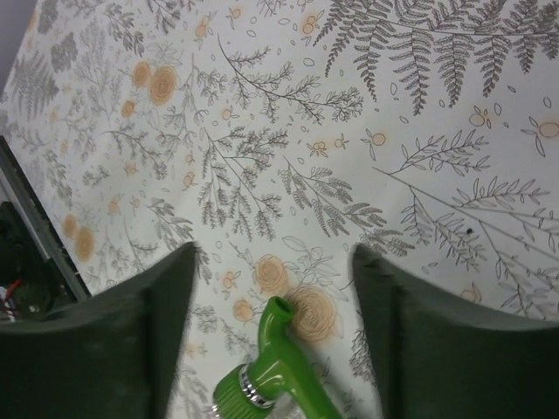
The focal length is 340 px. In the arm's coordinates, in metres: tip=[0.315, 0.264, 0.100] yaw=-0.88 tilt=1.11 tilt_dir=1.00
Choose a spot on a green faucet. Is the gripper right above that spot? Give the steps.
Green faucet: at (249, 390)
Where the gripper would land: (345, 253)
Gap right in the picture ≈ -0.057 m
Gap up in the picture ≈ -0.088 m
Picture right, in the arm's axes = (cos(yaw), sin(yaw)) = (cos(-0.88), sin(-0.88)) = (0.637, -0.771)
Picture up, in the arm's axes = (-sin(yaw), cos(yaw)) = (0.771, 0.637)
Move = gap right × picture right + gap up × picture up = -0.057 × (0.637, -0.771) + (-0.088) × (0.771, 0.637) = (-0.104, -0.012) m
Goal = tip + move = (0.315, 0.264) + (-0.104, -0.012) = (0.211, 0.252) m
Distance to move = √((-0.104)² + (-0.012)²) = 0.105 m
Lined up (within 0.02 m)? 0.105 ≥ 0.02, so no
